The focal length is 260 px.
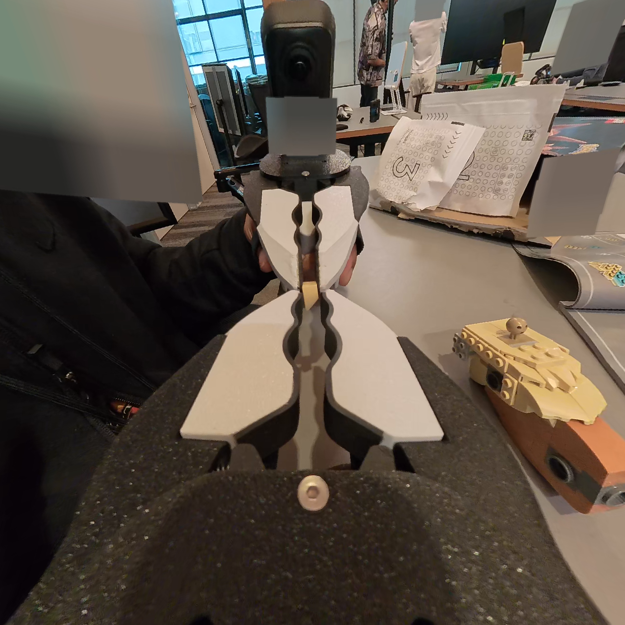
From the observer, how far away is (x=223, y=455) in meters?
0.061

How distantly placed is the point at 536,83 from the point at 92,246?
12.136 ft

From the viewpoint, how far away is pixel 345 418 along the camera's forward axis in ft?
0.225

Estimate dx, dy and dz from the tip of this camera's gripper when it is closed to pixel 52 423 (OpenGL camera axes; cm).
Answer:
(-17.0, -8.2, -2.8)

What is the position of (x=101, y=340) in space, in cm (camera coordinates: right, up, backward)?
(-17.1, -2.3, -21.3)

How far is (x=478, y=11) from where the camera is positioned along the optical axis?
3508mm

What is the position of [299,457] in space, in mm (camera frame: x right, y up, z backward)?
(-8, -93, -167)

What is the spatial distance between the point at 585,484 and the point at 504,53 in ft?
13.081

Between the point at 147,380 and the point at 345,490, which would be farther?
the point at 147,380

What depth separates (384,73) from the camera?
2596mm

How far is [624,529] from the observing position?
12.7 cm

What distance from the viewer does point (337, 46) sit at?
4780 millimetres

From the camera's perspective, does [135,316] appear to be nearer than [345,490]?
No

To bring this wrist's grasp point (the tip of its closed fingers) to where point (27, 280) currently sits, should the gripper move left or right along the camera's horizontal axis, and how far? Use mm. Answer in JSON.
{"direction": "left", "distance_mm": 196}

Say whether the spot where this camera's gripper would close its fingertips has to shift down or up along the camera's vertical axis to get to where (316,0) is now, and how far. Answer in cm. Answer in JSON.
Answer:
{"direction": "up", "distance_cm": 16.9}

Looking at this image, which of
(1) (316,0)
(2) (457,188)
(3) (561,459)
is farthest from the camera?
(2) (457,188)

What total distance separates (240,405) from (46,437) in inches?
7.40

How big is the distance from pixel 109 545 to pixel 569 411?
0.174 meters

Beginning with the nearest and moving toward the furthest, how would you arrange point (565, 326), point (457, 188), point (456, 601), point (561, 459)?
1. point (456, 601)
2. point (561, 459)
3. point (565, 326)
4. point (457, 188)

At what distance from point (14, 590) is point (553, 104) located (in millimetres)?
563

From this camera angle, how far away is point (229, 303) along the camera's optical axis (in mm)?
329

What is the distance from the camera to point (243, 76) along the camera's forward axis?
4581 mm

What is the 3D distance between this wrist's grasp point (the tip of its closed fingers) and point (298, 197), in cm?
8.3

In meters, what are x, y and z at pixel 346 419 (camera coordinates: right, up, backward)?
(0.009, -0.028, -0.068)

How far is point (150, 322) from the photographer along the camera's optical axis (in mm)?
280

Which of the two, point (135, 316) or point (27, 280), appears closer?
point (27, 280)

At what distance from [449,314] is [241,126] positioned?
1.810 m
